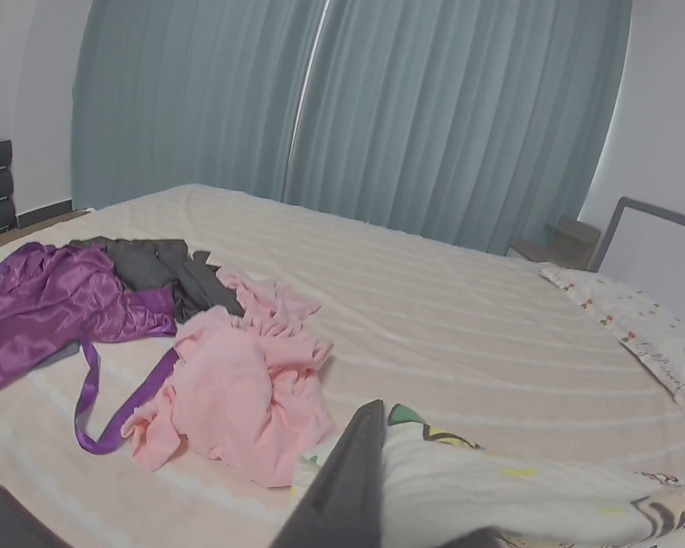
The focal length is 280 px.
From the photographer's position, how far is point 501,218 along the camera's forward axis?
1.385 m

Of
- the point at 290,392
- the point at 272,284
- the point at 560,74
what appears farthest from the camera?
the point at 560,74

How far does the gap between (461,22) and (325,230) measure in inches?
48.26

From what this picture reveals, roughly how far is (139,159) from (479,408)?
6.702 feet

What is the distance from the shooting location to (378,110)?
1.226 metres

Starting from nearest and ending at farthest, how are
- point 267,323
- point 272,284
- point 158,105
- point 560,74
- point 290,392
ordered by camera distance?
point 290,392 < point 267,323 < point 272,284 < point 560,74 < point 158,105

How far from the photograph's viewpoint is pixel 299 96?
4.047 feet

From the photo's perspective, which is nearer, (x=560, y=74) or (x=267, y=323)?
(x=267, y=323)

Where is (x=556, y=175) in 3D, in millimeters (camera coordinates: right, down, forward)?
(1174, -545, 1239)

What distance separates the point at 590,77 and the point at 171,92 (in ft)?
7.607

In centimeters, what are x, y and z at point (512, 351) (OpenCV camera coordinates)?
(32.1, 15.3, 47.4)

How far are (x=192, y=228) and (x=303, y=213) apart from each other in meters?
0.451

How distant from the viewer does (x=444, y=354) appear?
443mm

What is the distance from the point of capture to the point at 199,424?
227 millimetres

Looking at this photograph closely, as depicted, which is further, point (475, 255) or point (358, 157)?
point (358, 157)

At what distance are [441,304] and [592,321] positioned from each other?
20.32 inches

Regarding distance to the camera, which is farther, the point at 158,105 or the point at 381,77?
the point at 158,105

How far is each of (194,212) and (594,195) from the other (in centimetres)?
187.5

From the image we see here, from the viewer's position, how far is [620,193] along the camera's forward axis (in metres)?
0.945

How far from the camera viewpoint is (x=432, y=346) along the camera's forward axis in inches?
18.02

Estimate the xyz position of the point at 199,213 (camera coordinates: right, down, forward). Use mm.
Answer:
(-456, -185, 845)

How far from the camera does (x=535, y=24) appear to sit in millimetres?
901

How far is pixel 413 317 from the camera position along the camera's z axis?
53.7 centimetres
